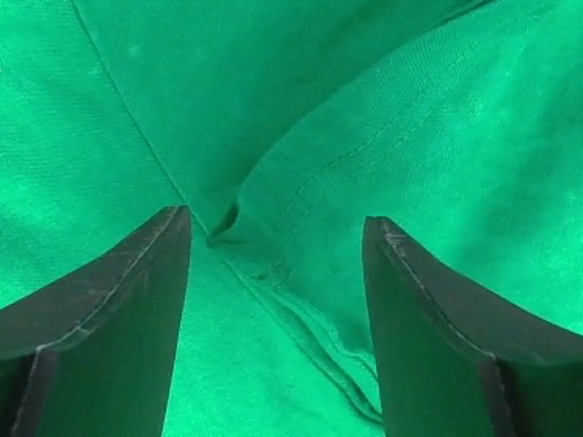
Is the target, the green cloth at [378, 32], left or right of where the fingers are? Pretty sure it's right.
